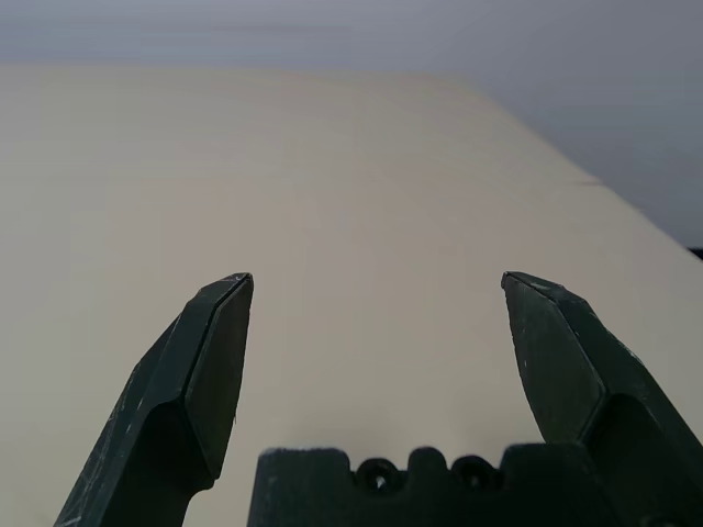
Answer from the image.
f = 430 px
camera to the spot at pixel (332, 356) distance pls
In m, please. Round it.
About 0.23 meters from the camera.
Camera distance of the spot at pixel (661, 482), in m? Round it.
0.07 meters.
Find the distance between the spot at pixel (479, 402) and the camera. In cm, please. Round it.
The camera is 21 centimeters from the spot at pixel (479, 402).
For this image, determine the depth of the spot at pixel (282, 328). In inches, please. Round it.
It's 10 inches away.
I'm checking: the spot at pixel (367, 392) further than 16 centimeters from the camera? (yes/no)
Yes
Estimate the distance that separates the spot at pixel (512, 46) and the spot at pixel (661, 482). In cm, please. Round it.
approx 82 centimeters
